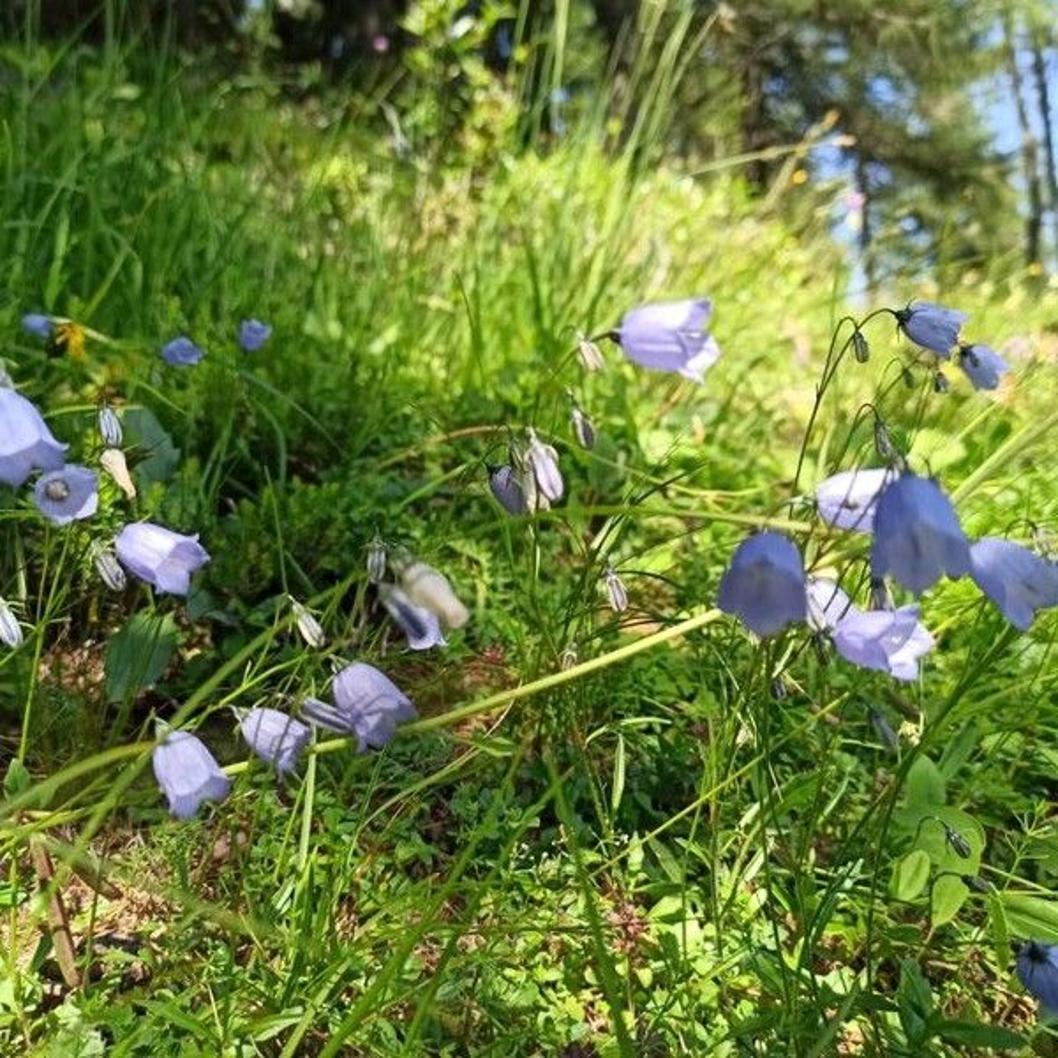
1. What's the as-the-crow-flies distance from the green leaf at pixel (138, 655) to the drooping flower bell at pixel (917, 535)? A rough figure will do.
19 cm.
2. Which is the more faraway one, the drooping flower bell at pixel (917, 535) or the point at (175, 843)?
The point at (175, 843).
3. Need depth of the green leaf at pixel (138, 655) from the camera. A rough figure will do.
40 cm.
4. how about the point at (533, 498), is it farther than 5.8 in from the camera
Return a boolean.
True
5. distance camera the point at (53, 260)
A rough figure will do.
58 cm.
